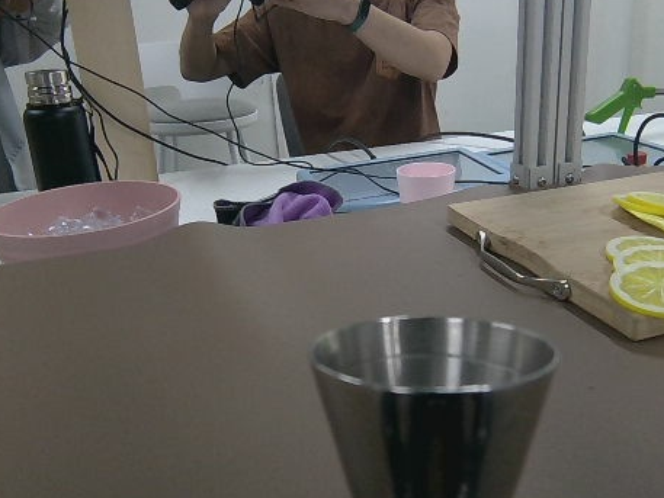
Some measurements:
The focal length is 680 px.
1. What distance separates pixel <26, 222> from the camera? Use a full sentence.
The z-distance from the camera to pixel <26, 222> is 30.4 inches.
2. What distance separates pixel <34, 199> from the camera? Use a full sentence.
The z-distance from the camera to pixel <34, 199> is 31.2 inches.
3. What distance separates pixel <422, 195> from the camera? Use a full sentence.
The z-distance from the camera to pixel <422, 195> is 33.1 inches.
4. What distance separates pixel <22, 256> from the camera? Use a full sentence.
The z-distance from the camera to pixel <22, 256> is 25.9 inches.
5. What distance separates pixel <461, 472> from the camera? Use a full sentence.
The z-distance from the camera to pixel <461, 472> is 5.3 inches.
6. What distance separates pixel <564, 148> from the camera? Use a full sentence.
The z-distance from the camera to pixel <564, 148> is 25.6 inches.
